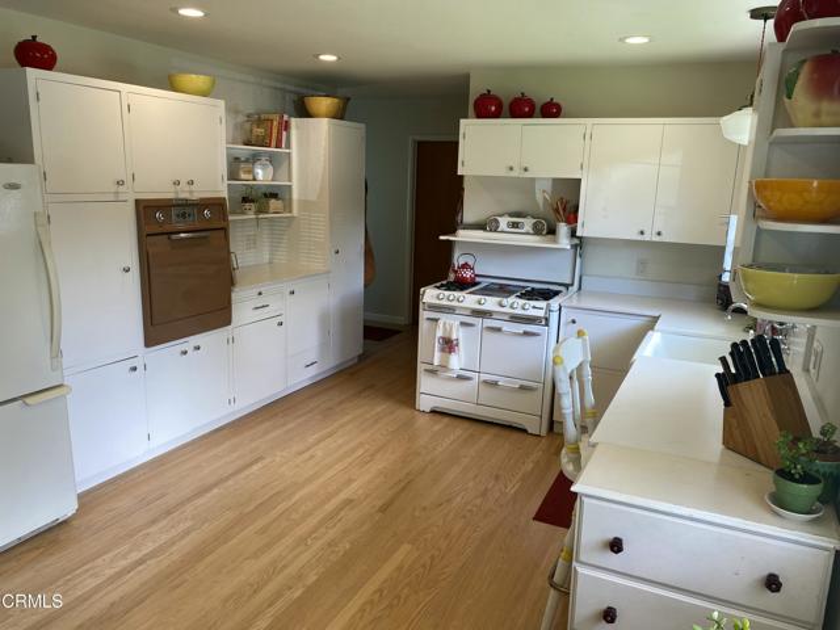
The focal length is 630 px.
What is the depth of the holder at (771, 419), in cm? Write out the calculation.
Endpoints: (769, 376), (769, 469)
True span: about 26.6 cm
Span in the image = 469 - 376 = 93 px
Distance = focal length * true span / span in the image = 630 * 26.6 / 93 = 180.2 cm
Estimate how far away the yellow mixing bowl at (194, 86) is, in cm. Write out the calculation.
Endpoints: (168, 79), (214, 85)
True span: about 28.6 cm
Span in the image = sqrt((214 - 168)^2 + (85 - 79)^2) = 46 px
Distance = focal length * true span / span in the image = 630 * 28.6 / 46 = 391.7 cm
